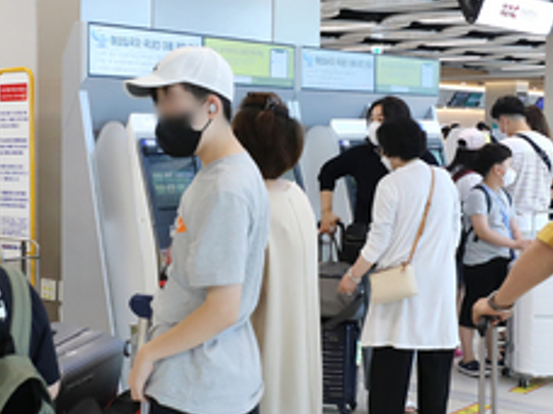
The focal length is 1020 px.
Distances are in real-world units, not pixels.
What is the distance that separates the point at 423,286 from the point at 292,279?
2.22 meters

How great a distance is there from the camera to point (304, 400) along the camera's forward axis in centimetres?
280

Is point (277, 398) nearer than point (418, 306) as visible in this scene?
Yes

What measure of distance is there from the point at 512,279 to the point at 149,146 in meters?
3.16

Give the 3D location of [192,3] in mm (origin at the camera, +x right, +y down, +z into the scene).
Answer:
(-593, -1406, 7268)

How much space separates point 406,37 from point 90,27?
611 inches

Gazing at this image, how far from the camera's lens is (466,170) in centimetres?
635

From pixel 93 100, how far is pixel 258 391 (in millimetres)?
3410

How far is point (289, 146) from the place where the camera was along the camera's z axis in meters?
2.93

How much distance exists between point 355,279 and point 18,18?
3.09 metres

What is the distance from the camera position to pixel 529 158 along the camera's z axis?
7011 millimetres

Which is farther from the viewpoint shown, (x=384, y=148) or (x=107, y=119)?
(x=107, y=119)

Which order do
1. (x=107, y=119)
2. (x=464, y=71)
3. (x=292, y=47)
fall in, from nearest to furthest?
1. (x=107, y=119)
2. (x=292, y=47)
3. (x=464, y=71)

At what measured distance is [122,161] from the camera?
5417 mm

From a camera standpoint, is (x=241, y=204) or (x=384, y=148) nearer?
(x=241, y=204)

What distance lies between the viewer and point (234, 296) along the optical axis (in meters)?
2.32

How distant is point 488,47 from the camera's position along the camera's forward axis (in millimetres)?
22081

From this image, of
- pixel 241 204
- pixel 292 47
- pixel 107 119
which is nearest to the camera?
pixel 241 204

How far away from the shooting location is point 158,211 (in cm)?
539

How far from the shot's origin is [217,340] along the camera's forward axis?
243 centimetres

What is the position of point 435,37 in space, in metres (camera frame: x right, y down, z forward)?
(2.85, -3.12, 20.43)

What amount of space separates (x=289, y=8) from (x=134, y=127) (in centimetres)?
320

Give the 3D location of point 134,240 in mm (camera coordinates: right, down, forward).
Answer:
(-756, 178, 5464)
